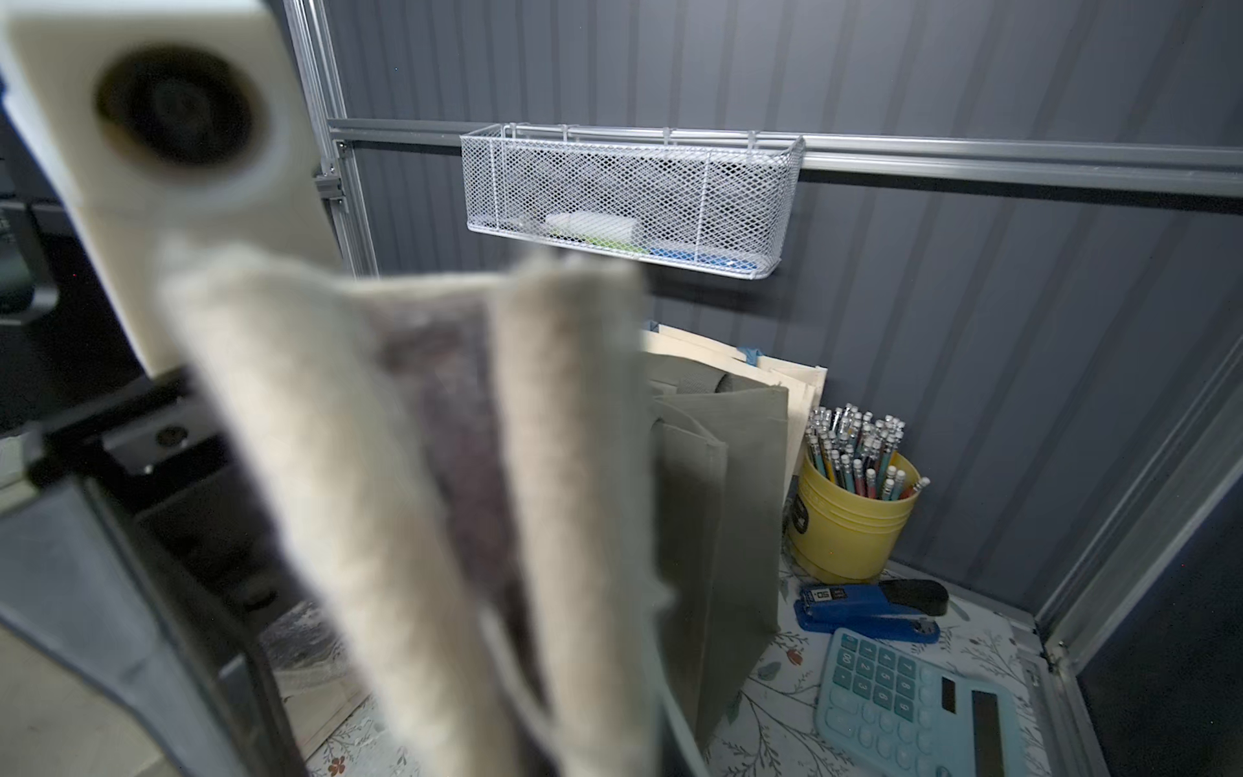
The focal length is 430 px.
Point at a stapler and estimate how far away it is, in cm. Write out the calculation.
Position in the image: (887, 610)
Edge pixels: (868, 636), (872, 585)
Apparent size = √((872 - 868)² + (636 - 585)²) = 51 px
Actual size ≈ 5.4 cm
Distance from the camera = focal length × actual size / apparent size = 430 × 5.4 / 51 = 45.5 cm
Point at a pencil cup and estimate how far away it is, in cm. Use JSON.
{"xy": [843, 529], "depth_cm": 47.5}
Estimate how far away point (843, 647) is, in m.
0.464
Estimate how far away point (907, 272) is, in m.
0.460
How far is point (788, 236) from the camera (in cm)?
50.2
